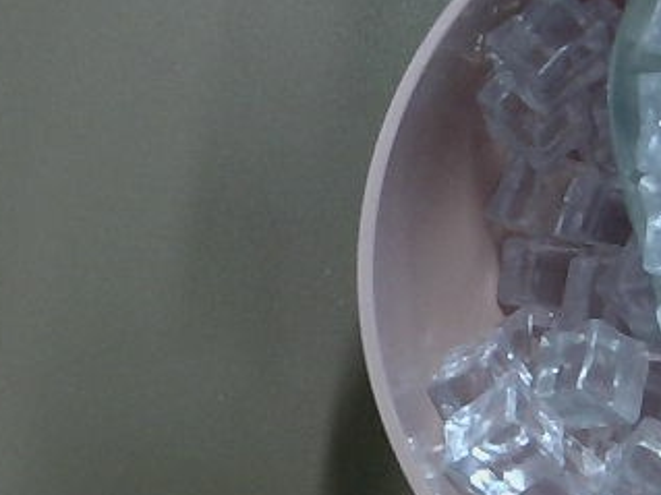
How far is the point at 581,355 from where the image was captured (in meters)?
0.245

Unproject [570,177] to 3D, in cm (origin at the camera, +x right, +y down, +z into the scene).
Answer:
(6.7, -2.0, 26.8)

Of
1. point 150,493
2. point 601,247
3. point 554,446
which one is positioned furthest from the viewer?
point 150,493

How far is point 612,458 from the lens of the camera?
246mm

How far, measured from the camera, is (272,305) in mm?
312

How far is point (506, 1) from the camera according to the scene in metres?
0.237

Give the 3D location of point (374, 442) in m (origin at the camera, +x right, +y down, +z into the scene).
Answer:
(0.014, 0.063, 0.306)

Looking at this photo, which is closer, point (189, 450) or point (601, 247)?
point (601, 247)

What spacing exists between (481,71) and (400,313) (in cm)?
7.0

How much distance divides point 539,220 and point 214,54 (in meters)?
0.122

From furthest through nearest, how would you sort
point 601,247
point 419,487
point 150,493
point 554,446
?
point 150,493, point 601,247, point 554,446, point 419,487

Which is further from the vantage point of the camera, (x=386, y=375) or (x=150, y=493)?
(x=150, y=493)

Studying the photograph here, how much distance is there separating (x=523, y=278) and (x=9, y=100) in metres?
0.179

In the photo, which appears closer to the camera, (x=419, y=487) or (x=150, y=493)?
(x=419, y=487)

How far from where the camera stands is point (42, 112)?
323 millimetres

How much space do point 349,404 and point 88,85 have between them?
0.137 metres

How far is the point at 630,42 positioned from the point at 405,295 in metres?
0.081

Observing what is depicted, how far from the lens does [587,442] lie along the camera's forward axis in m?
0.245

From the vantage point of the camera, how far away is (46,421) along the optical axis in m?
0.313

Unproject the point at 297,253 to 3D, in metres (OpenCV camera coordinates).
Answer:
(-0.011, 0.002, 0.313)

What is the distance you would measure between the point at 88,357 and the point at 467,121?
0.477 feet

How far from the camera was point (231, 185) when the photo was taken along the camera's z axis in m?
0.317

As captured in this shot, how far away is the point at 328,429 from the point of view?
30.7 cm
